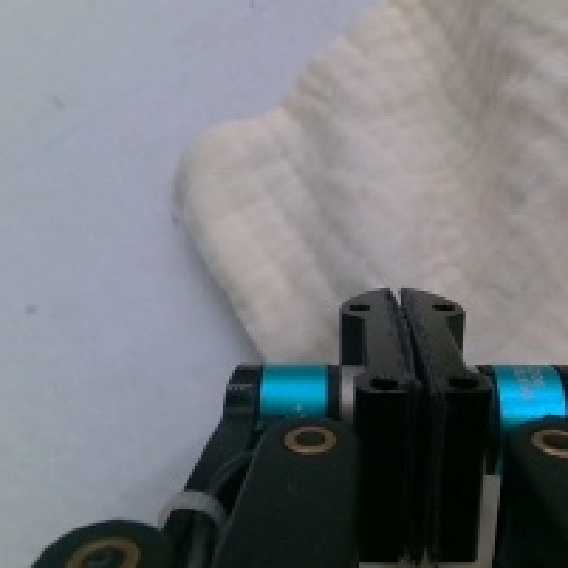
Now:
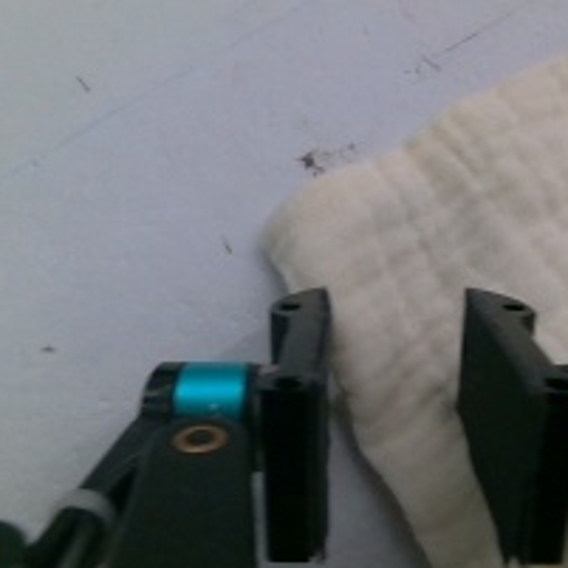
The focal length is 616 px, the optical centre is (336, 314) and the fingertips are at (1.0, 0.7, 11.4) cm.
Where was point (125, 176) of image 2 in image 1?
[93, 172]
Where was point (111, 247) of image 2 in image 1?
[81, 227]
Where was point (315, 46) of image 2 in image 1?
[249, 55]
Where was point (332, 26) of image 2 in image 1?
[264, 38]
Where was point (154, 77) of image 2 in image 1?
[116, 92]
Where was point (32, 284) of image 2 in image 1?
[19, 261]
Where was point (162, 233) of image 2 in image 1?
[122, 213]
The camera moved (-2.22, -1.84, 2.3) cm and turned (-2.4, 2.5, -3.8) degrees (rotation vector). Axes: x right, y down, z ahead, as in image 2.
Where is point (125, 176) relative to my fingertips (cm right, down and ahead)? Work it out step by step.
In image 1: (93, 172)
Lens distortion: small
With the camera's turn undone = (93, 172) rotated by (2.4, -2.5, 3.8) degrees = (70, 124)
Disparity in x = 70 − 125 = -55 px
Pixels from centre = 70 − 336 = -266 px
Depth = (focal length × move right − pixels from centre × move ahead) ÷ disparity = (616 × (-2.22) − (-266) × 2.3) ÷ (-55) = (-1367.52 − (-611.8)) ÷ (-55) = -755.72 ÷ (-55) = 13.7 cm
Right of the camera = (x − centre x) × depth ÷ focal length = (125 − 336) × 13.7 ÷ 616 = -4.7 cm
Down from the camera = (y − centre y) × depth ÷ focal length = (176 − 314) × 13.7 ÷ 616 = -3.1 cm
Offset = (right, down, depth) − fingertips = (-4.7, -3.1, 13.7) − (1.0, 0.7, 11.4) = (-5.7, -3.8, 2.3) cm
If I closed now, would that point be between the fingertips? no
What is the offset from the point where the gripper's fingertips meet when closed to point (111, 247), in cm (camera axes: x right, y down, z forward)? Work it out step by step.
In image 1: (81, 227)
Lens distortion: small
With the camera's turn undone = (81, 227) rotated by (2.4, -2.5, 3.8) degrees = (54, 180)
Disparity in y = 180 − 247 = -67 px
Pixels from centre = 180 − 314 = -134 px
Depth = (focal length × move down − pixels from centre × move ahead) ÷ disparity = (616 × (-1.84) − (-134) × 2.3) ÷ (-67) = (-1133.44 − (-308.2)) ÷ (-67) = -825.24 ÷ (-67) = 12.3 cm
Right of the camera = (x − centre x) × depth ÷ focal length = (111 − 336) × 12.3 ÷ 616 = -4.5 cm
Down from the camera = (y − centre y) × depth ÷ focal length = (247 − 314) × 12.3 ÷ 616 = -1.3 cm
Offset = (right, down, depth) − fingertips = (-4.5, -1.3, 12.3) − (1.0, 0.7, 11.4) = (-5.5, -2.0, 0.9) cm
If I closed now, would that point be between the fingertips? no
